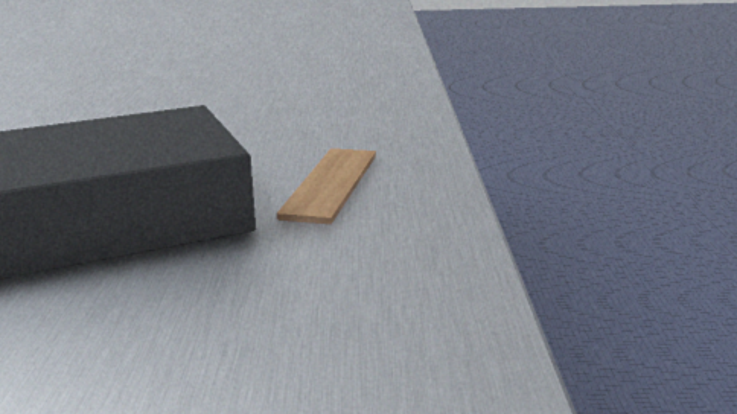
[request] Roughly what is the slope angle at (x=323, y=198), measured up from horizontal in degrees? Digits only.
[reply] 0
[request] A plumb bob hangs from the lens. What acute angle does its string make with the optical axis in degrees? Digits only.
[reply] 67
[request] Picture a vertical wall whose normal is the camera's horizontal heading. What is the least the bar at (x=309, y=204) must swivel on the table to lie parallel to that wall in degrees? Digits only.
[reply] 77
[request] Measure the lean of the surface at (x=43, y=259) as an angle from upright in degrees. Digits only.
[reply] 0
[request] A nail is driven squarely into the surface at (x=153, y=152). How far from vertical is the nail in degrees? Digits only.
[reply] 0
